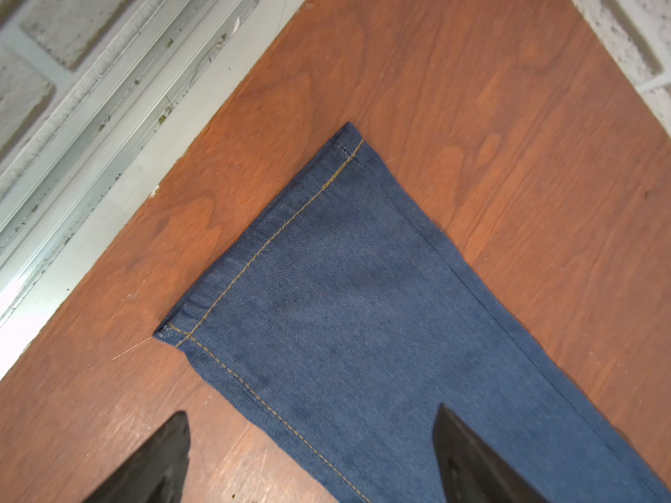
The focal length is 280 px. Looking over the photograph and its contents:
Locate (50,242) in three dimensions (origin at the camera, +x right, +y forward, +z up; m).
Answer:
(-0.173, 0.157, 0.005)

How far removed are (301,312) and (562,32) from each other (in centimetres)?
26.5

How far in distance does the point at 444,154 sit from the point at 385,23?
0.09 meters

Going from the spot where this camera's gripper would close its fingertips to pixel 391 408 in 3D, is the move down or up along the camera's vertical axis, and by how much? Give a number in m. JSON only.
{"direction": "down", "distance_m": 0.046}

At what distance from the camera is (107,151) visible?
16.7 centimetres

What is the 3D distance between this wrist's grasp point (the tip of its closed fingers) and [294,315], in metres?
0.09

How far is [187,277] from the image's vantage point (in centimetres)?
15.9

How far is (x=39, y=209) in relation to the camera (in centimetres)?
16.4

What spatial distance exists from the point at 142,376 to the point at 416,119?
0.739ft

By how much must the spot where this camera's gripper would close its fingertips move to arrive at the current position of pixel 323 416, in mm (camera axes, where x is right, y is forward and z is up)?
(0, 88, -47)

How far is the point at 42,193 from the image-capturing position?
16.6 centimetres

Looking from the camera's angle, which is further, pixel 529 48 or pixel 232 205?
pixel 529 48

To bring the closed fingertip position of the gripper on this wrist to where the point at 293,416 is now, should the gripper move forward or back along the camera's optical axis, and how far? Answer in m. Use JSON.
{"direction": "forward", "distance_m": 0.083}

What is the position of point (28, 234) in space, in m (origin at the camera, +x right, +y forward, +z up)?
(-0.191, 0.160, 0.010)

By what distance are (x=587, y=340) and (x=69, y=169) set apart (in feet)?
1.28

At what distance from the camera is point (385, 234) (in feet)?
0.62

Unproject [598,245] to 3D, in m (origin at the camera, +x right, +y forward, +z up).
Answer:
(0.203, 0.236, 0.004)

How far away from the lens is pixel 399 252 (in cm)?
19.2

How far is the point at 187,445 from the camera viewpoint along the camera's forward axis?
88 mm

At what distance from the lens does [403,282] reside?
0.633 feet

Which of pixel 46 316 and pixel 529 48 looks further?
pixel 529 48

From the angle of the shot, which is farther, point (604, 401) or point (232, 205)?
point (604, 401)

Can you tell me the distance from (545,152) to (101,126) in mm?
307

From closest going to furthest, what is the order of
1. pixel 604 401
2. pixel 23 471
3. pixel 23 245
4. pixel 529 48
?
pixel 23 471 < pixel 23 245 < pixel 529 48 < pixel 604 401

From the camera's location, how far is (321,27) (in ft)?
0.58

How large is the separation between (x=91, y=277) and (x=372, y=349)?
17.1cm

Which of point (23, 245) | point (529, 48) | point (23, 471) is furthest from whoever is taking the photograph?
point (529, 48)
